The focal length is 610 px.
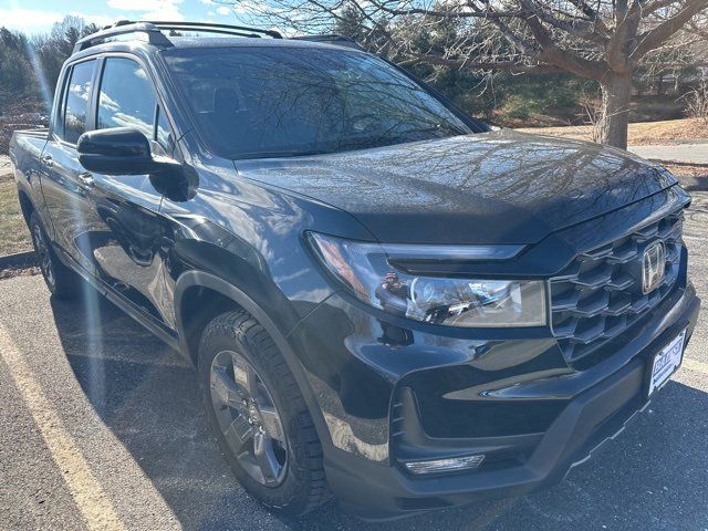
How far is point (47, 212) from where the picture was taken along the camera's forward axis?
14.2ft

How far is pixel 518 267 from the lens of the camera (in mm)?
1807

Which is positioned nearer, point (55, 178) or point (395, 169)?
point (395, 169)

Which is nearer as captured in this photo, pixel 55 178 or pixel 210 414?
pixel 210 414

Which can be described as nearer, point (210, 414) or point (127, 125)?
point (210, 414)

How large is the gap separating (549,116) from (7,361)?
2378 centimetres

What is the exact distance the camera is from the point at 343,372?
1844 millimetres

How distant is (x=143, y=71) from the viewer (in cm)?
302

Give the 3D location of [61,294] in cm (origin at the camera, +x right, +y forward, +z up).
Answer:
(-236, 493, -24)

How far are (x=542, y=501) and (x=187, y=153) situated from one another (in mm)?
2050

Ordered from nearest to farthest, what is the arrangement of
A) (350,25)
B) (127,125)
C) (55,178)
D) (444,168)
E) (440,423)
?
(440,423) < (444,168) < (127,125) < (55,178) < (350,25)

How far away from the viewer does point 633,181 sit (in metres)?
2.32

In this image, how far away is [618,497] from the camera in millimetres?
2441

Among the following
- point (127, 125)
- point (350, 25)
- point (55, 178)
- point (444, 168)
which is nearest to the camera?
point (444, 168)

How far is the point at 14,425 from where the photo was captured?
3.16 meters

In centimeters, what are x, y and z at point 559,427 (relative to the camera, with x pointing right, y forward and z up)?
(62, 186, -49)

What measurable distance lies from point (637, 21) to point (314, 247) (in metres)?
7.75

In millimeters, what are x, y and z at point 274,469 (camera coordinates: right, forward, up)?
(-301, 2324, -777)

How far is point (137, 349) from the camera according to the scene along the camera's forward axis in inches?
157

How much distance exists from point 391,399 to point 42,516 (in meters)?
1.69

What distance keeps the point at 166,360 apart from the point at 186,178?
1666mm

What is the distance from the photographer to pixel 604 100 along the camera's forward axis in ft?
30.5

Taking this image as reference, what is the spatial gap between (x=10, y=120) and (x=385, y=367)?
16214mm
